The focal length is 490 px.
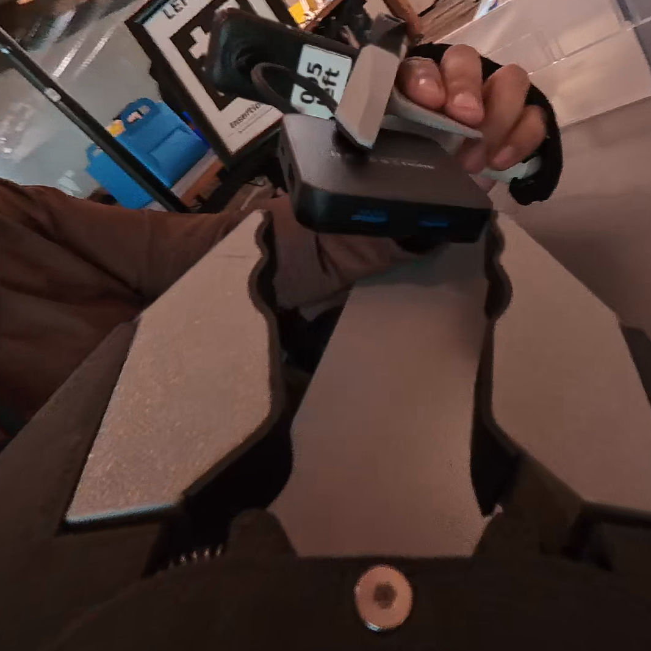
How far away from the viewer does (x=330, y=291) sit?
1.353 ft

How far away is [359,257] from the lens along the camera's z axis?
354 mm

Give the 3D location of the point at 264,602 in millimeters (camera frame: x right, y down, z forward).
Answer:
(-5, 27, 55)

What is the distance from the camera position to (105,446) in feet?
0.249

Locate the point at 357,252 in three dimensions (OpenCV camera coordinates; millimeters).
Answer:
(26, -56, 351)

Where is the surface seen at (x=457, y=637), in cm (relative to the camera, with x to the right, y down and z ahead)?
(1.3, 2.9, 5.0)

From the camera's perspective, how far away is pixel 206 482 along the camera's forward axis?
0.229 feet

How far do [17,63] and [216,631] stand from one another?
1.579 m

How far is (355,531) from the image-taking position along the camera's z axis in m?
0.238

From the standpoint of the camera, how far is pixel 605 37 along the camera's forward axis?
0.260 m

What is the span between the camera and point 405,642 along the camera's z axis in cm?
5.1

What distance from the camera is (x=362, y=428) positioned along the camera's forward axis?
27.9cm

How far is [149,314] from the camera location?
98mm
